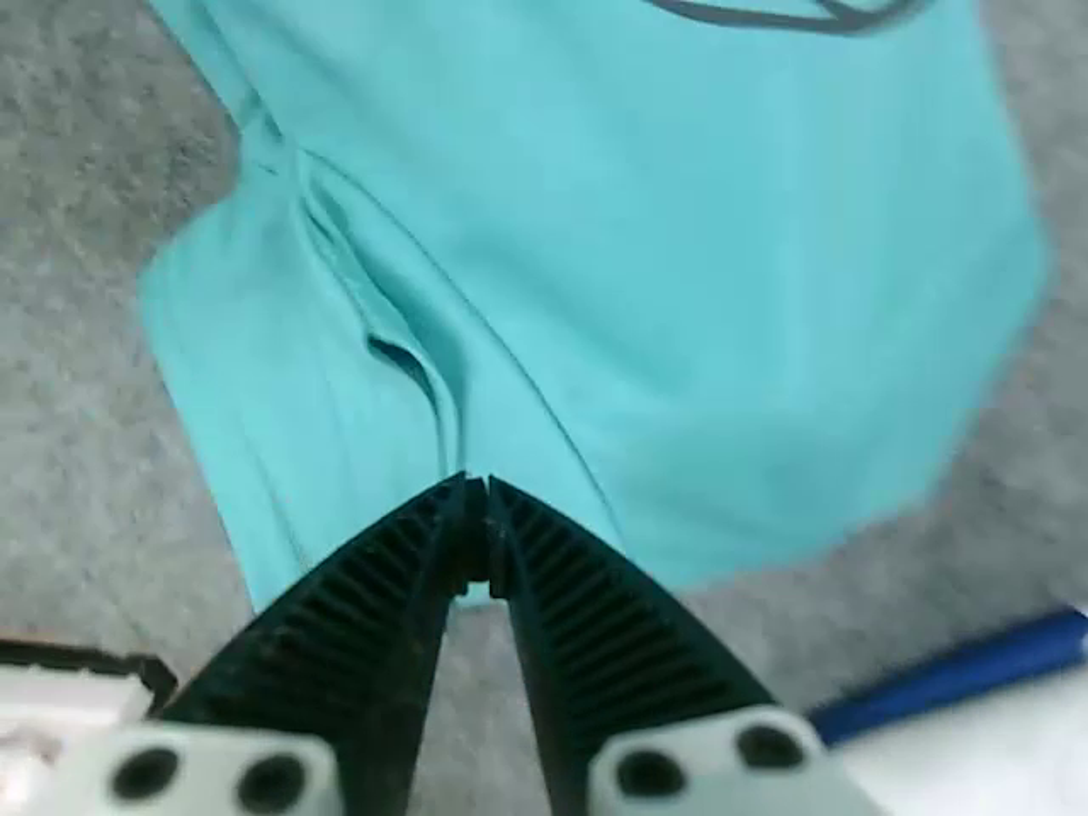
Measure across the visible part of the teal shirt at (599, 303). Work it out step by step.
True size ≈ 21.4 cm
Opposite edges: (143, 303), (1032, 303)
Size in pixels = 1032 - 143 = 889 px
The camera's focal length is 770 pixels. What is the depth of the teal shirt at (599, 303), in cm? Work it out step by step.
Depth = focal length × true size / size in pixels = 770 × 21.4 / 889 = 18.5 cm
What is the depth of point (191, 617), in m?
0.23
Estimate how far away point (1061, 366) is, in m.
0.19
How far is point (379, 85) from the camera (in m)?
0.17
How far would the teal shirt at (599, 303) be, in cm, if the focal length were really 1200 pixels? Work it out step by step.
Depth = focal length × true size / size in pixels = 1200 × 21.4 / 889 = 28.9 cm
